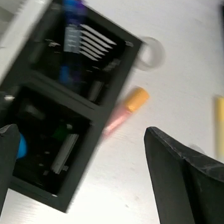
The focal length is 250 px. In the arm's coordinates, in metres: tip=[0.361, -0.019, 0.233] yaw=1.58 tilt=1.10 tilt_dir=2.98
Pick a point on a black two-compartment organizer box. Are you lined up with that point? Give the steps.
Black two-compartment organizer box: pixel (63, 114)
Going straight down, the gripper lands at: (40, 141)
Gap right in the image: about 0.012 m
Gap up in the image: about 0.026 m
Image right, in the arm's axes = (cos(yaw), sin(yaw)) = (cos(1.58), sin(1.58)) = (-0.009, 1.000)
Image up, in the arm's axes = (-sin(yaw), cos(yaw)) = (-1.000, -0.009)
Move = gap right * image right + gap up * image up = 0.012 * (-0.009, 1.000) + 0.026 * (-1.000, -0.009) = (-0.026, 0.012) m
New position = tip + move = (0.361, -0.019) + (-0.026, 0.012) = (0.335, -0.007) m
Length of the move = sqrt((-0.026)^2 + 0.012^2) = 0.029 m
Lined up (within 0.02 m)? 0.029 >= 0.02, so no
